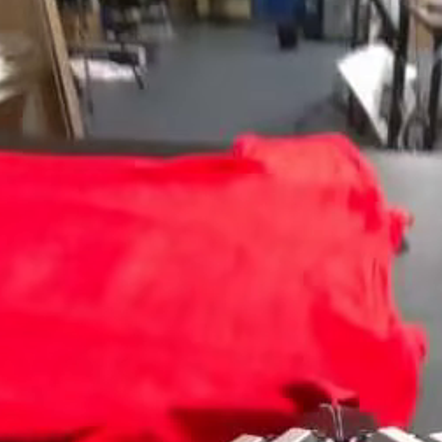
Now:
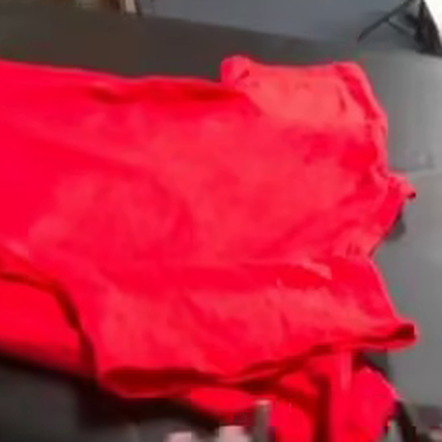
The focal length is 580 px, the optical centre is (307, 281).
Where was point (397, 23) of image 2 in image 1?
[330, 112]
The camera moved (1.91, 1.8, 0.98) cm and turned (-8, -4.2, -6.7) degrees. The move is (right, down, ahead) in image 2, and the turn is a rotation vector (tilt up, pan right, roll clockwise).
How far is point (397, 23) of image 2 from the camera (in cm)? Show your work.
Same point in image 1: (330, 112)
Lens distortion: small
Without the rotation = (330, 112) rotated by (8, 4.2, 6.7) degrees = (401, 25)
Shift in x = 401 - 397 = 4 px, too small to triangulate
Estimated depth ≈ 355.5 cm
